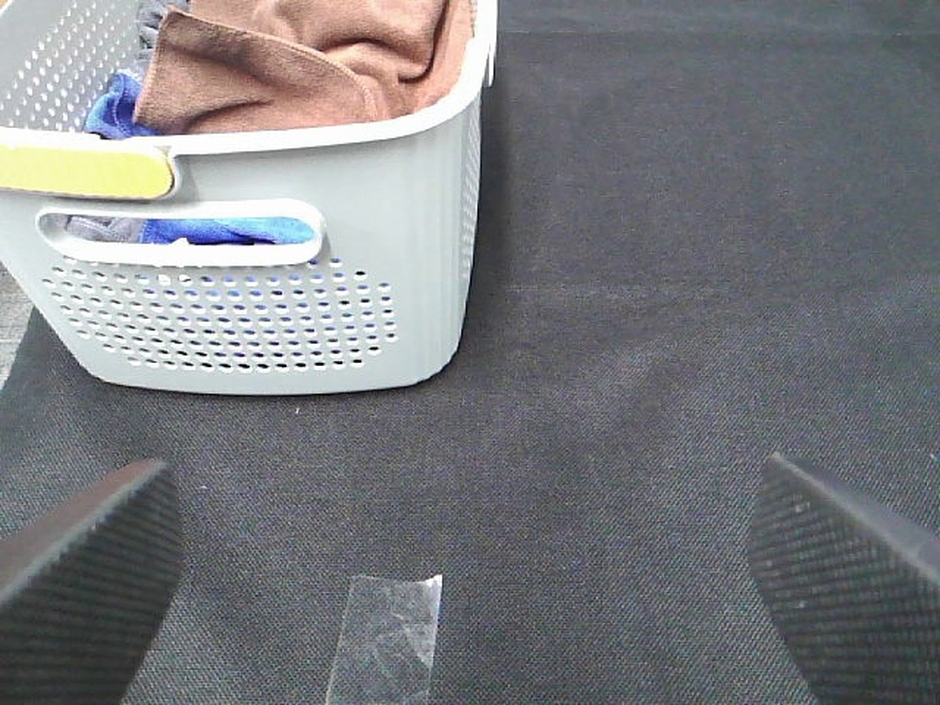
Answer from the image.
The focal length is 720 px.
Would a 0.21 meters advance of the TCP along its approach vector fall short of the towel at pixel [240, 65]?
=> yes
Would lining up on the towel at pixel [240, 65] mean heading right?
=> no
